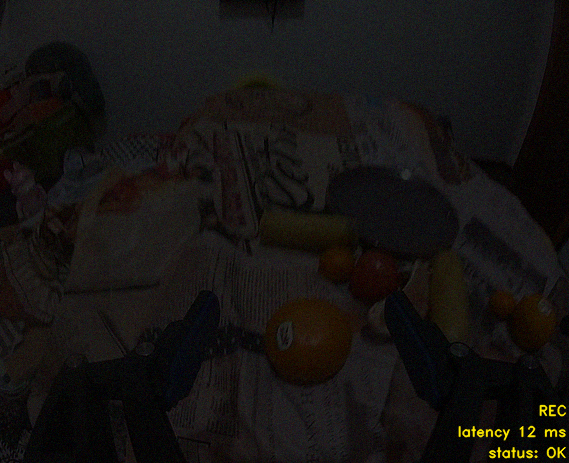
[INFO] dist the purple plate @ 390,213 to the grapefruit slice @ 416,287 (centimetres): 14.9
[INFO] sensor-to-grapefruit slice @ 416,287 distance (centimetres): 23.0
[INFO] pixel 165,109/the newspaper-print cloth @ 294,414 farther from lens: pixel 165,109
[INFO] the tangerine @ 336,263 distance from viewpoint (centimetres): 26.5
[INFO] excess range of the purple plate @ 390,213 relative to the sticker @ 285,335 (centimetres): 17.4
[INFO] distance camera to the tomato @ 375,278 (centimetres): 23.7
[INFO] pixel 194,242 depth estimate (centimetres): 28.8
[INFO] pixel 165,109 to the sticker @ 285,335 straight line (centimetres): 146.7
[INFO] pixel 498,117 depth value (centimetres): 142.9
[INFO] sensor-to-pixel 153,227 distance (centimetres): 30.3
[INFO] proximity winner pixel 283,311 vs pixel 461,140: pixel 283,311
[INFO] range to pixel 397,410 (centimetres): 15.7
